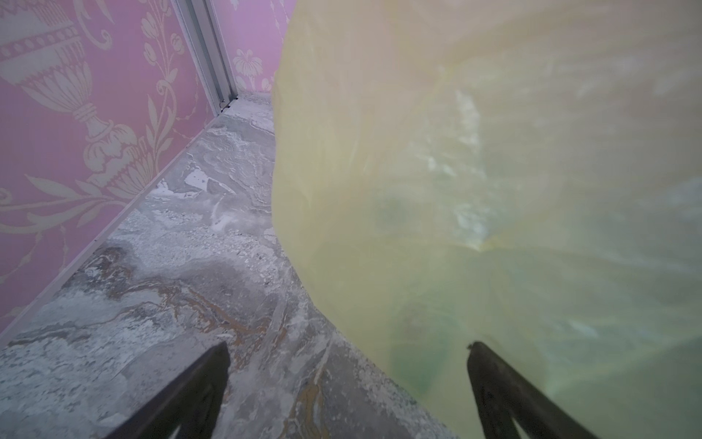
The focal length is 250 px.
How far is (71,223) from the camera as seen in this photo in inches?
9.38

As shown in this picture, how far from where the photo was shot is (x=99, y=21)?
0.810 feet

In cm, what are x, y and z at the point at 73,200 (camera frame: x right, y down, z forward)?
(-26.8, -1.3, 24.0)

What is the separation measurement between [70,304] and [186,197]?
4.16 inches

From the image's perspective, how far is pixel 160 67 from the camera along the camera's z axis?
1.050ft

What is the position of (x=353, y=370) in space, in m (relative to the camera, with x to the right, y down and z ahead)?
(0.003, 0.084, 0.143)

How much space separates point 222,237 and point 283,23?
0.320m

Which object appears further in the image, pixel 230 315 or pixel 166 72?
pixel 166 72

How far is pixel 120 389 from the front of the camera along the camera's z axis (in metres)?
0.135

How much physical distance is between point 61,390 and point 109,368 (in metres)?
0.022

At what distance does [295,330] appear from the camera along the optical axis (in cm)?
15.7

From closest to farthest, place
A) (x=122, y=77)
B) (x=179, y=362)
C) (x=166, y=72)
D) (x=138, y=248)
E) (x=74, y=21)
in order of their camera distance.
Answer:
1. (x=179, y=362)
2. (x=138, y=248)
3. (x=74, y=21)
4. (x=122, y=77)
5. (x=166, y=72)

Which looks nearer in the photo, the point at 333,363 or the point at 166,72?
the point at 333,363

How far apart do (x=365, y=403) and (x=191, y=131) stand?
1.366 ft

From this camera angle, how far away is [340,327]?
15.9 cm

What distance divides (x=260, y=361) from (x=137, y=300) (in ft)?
0.327

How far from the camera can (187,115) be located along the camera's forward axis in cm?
37.2

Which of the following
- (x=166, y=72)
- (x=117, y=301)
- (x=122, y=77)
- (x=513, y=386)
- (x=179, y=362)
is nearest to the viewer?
(x=513, y=386)

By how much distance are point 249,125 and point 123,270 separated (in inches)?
8.22

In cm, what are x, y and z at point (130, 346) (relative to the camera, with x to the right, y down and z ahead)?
(-13.2, 7.5, 14.9)

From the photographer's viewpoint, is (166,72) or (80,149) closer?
(80,149)

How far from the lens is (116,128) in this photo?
0.273m

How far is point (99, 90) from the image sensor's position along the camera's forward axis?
0.831 feet
